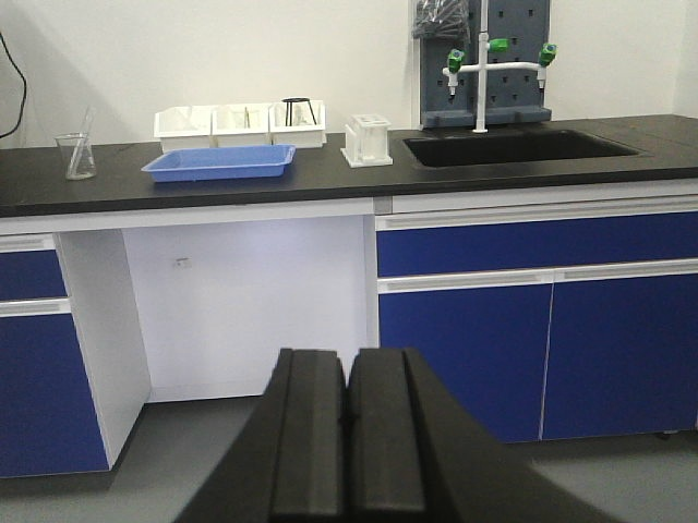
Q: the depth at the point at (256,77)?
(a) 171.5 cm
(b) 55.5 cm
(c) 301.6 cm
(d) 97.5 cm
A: a
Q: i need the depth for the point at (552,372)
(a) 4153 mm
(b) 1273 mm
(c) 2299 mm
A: b
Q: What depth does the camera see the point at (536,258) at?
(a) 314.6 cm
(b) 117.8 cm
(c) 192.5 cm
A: b
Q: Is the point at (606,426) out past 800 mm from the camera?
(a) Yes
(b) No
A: a
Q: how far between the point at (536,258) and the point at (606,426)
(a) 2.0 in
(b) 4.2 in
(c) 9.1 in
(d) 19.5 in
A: d
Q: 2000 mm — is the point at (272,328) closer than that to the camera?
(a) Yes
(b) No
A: a
